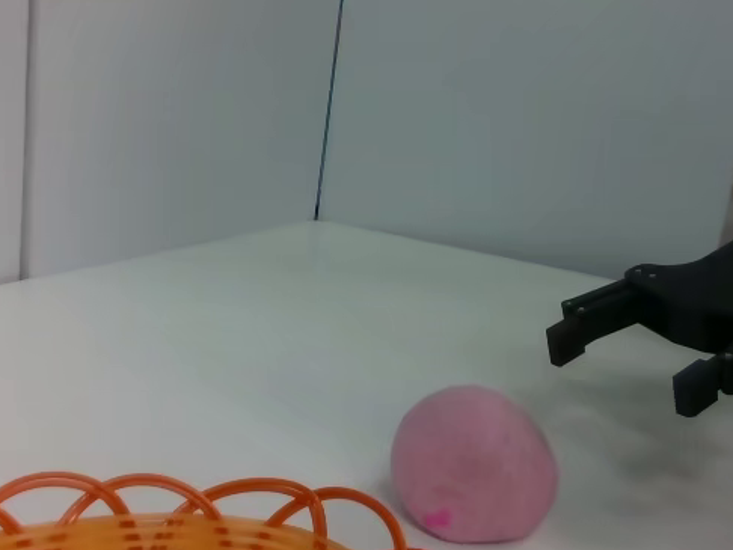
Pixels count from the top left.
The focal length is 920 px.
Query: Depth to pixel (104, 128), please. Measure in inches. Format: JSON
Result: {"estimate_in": 25.0}
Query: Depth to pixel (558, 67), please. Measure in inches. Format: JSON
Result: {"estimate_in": 32.0}
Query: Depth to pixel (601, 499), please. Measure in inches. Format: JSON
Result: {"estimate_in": 16.0}
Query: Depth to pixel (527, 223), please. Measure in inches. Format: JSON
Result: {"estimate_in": 33.5}
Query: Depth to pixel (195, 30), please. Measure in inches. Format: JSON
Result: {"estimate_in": 27.2}
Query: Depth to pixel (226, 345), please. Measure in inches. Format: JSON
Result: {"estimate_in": 21.0}
